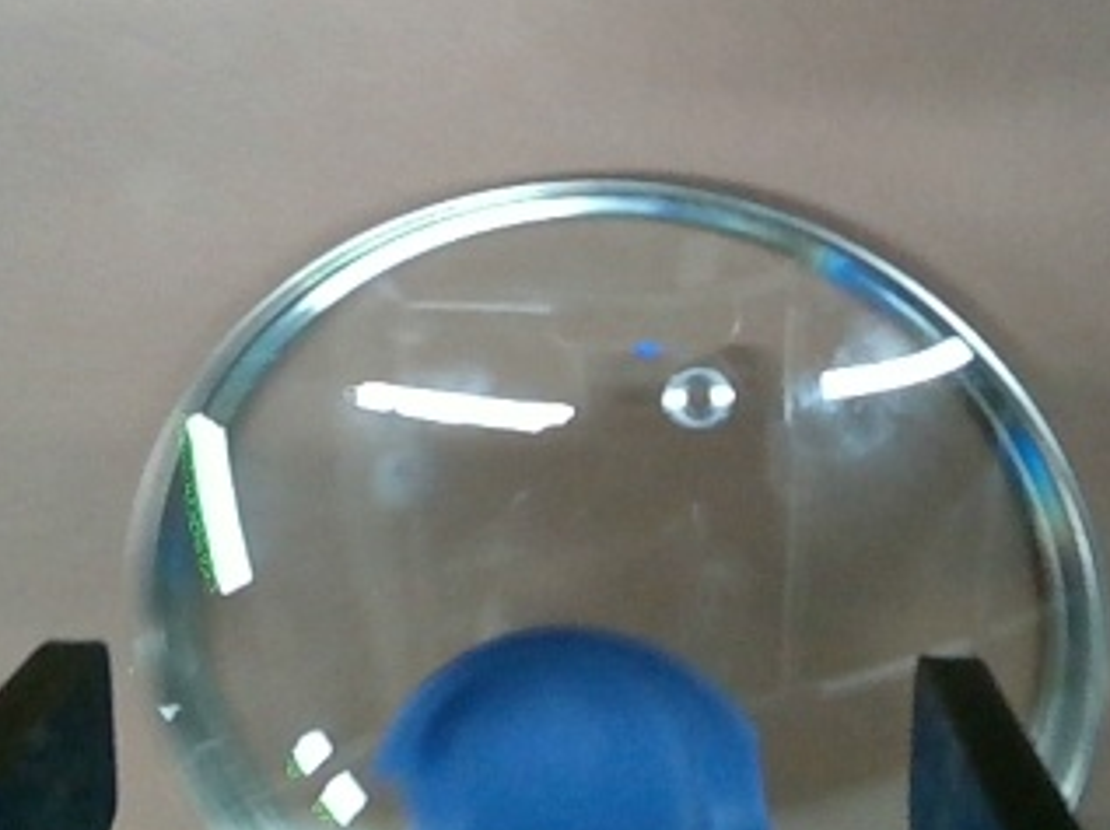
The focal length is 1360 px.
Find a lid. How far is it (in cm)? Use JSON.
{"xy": [562, 527], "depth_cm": 24.2}
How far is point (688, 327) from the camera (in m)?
0.23
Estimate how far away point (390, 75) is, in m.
0.23
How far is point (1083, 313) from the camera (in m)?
0.23
